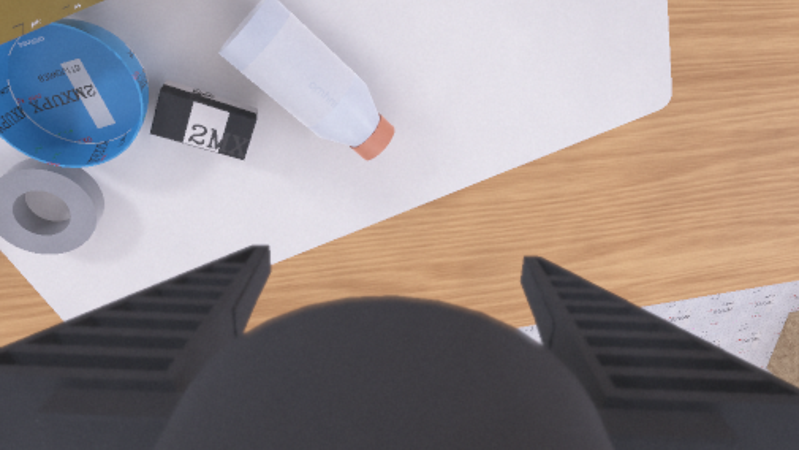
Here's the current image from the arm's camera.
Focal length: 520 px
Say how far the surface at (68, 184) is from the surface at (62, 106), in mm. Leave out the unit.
48
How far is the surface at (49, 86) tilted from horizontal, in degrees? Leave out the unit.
0
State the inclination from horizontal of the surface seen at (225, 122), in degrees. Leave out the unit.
0
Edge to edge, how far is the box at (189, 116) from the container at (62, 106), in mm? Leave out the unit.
5
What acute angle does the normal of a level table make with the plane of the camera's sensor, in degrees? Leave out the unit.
58
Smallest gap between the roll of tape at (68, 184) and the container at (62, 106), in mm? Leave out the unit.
13
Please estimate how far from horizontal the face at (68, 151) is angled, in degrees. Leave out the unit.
84
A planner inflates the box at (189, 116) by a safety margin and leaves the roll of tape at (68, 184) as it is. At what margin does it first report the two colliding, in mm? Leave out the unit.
59
